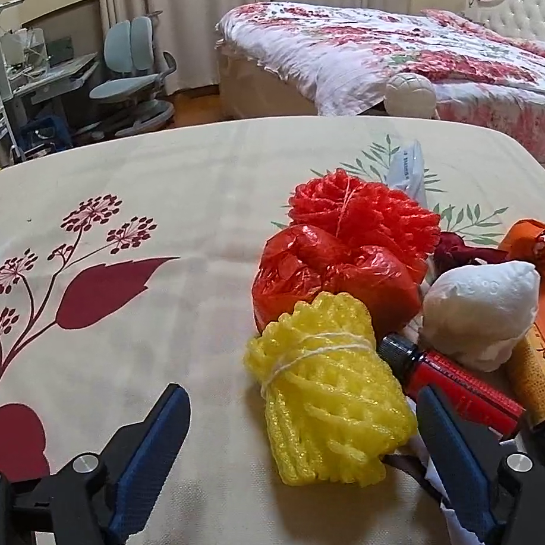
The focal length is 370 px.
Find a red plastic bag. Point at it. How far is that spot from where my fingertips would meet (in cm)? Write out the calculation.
Where the fingertips would meet: at (303, 391), depth: about 13.1 cm
Red plastic bag: at (304, 262), depth: about 15.8 cm
Forward = object depth - fingertip depth = 15.8 - 13.1 = 2.7 cm
Right of the fingertips: about 0.0 cm
Down from the fingertips: about -4.9 cm
Total distance = sqrt(forward^2 + right^2 + down^2) = sqrt(2.7^2 + 0.0^2 + (-4.9)^2) = 5.6 cm
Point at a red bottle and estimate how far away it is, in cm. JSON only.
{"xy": [476, 401], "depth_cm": 12.8}
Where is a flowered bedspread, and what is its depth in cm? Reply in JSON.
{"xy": [539, 93], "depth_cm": 68.6}
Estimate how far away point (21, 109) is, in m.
1.315
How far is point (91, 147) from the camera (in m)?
0.374
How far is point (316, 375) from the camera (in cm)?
11.5
